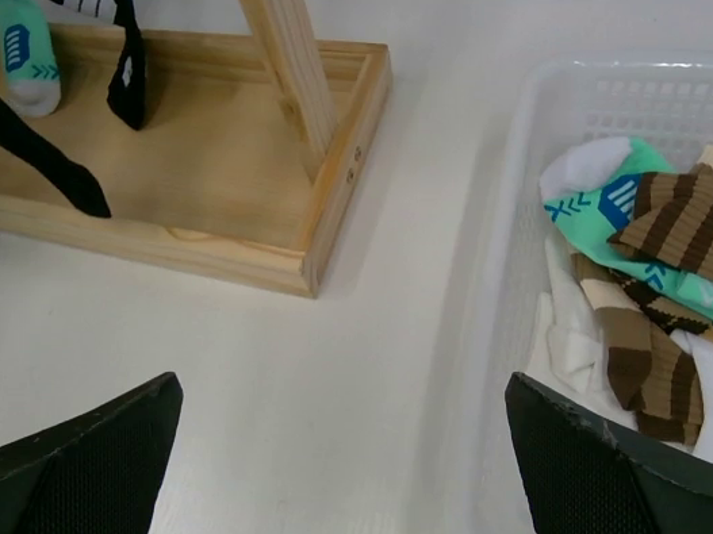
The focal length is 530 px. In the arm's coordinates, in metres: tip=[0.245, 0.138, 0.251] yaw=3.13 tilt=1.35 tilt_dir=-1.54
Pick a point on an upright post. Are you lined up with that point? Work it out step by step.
Upright post: at (288, 64)
Spot straight below the gripper: (410, 499)
Error right in the picture ≈ -0.054 m
Error up in the picture ≈ 0.247 m
Picture right, in the arm's axes = (cos(yaw), sin(yaw)) = (cos(3.13), sin(3.13)) = (-1.000, 0.012)
Picture up, in the arm's axes = (-sin(yaw), cos(yaw)) = (-0.012, -1.000)
Move = error right * picture right + error up * picture up = -0.054 * (-1.000, 0.012) + 0.247 * (-0.012, -1.000) = (0.051, -0.248) m
Target = tip + move = (0.245, 0.138) + (0.051, -0.248) = (0.296, -0.110) m
Length of the move = sqrt(0.051^2 + (-0.248)^2) = 0.253 m
Lined up (within 0.02 m)? 0.253 >= 0.02, so no
